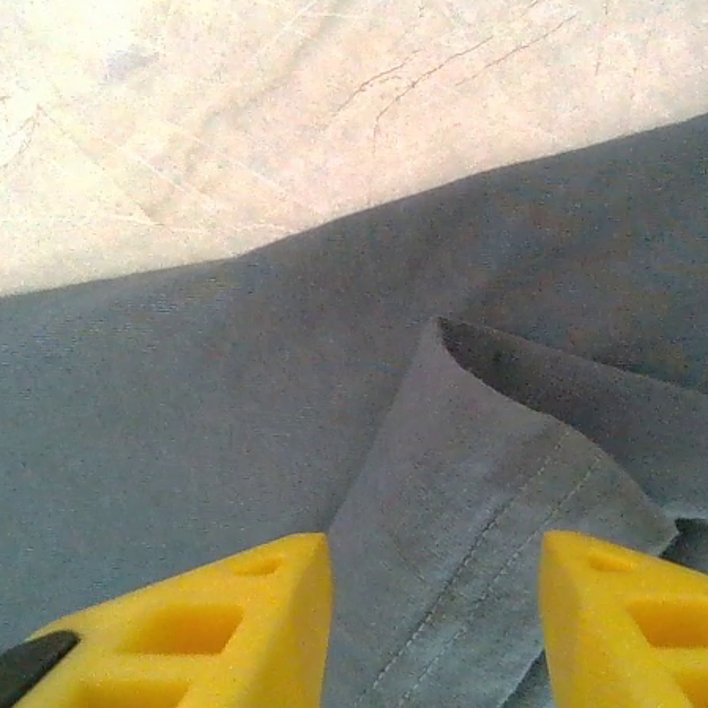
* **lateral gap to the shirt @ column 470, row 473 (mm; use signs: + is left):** -8
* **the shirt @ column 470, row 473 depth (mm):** 121
